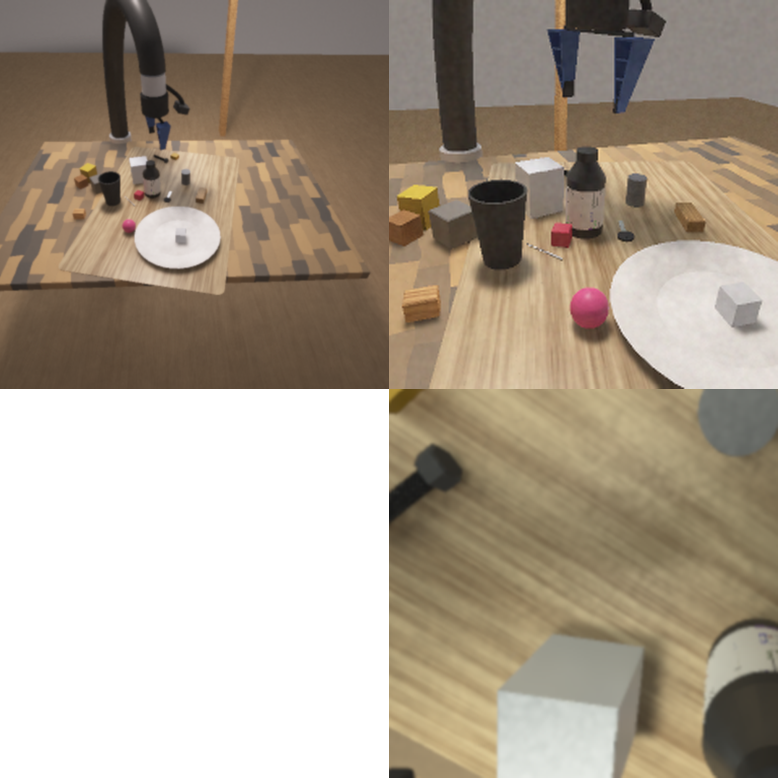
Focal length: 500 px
> am i right that the bolt near <409, 492> is further from camera than the bottle near <767, 728>
yep
> am i right that the point at <622, 587> is further from camera than the cylinder near <740, 411>
yep
> am i right that the block near <567, 727> is further from camera than the point at <695, 653>
nope
> am i right that the point at <601, 403> is further from camera than the point at <455, 599>
nope
